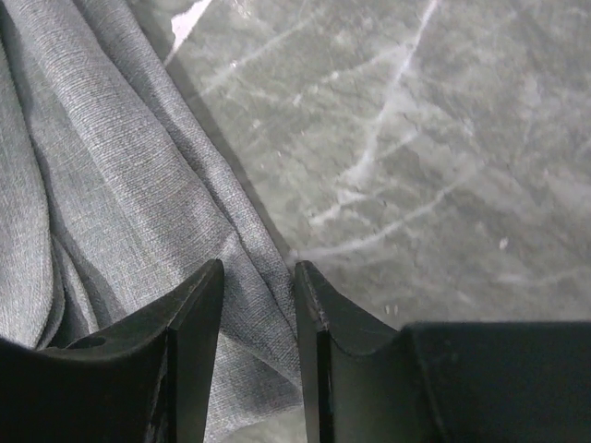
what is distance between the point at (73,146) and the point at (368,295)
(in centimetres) 13.4 cm
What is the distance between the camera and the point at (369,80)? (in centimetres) 15.0 cm
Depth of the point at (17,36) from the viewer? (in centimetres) 16.4 cm
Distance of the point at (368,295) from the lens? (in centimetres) 15.1 cm
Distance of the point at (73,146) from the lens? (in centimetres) 16.1 cm
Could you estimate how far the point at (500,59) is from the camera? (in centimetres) 14.3 cm
